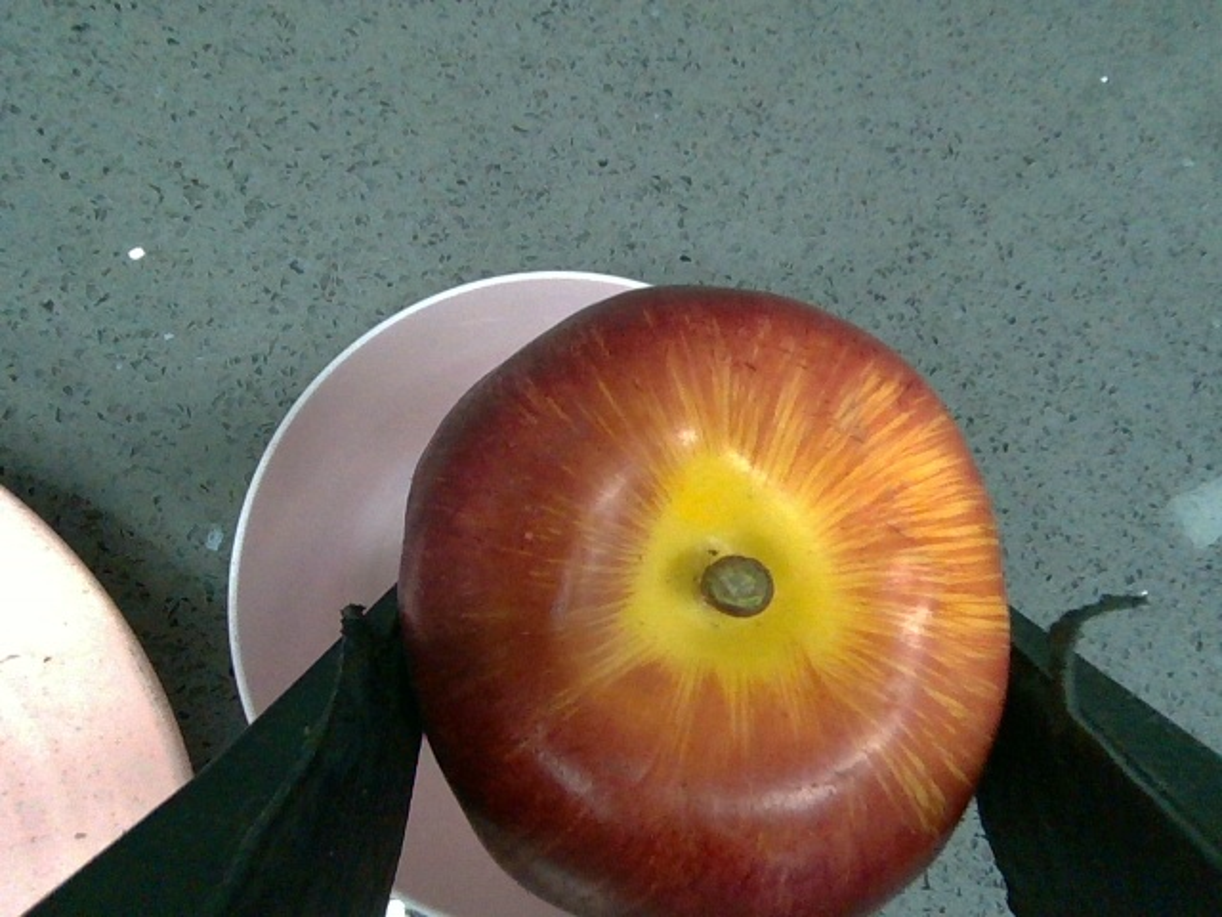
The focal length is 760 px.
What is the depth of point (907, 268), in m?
0.230
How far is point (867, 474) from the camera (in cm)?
7.8
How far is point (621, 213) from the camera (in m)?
0.215
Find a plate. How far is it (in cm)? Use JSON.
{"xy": [319, 526], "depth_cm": 14.5}
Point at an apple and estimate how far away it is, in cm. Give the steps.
Position in the image: (707, 621)
Endpoints: (401, 602), (1005, 602)
Size in pixels = 1005 − 401 = 604 px
Physical size ≈ 6.4 cm
Depth = focal length × physical size ÷ size in pixels = 760 × 6.4 ÷ 604 = 8.1 cm
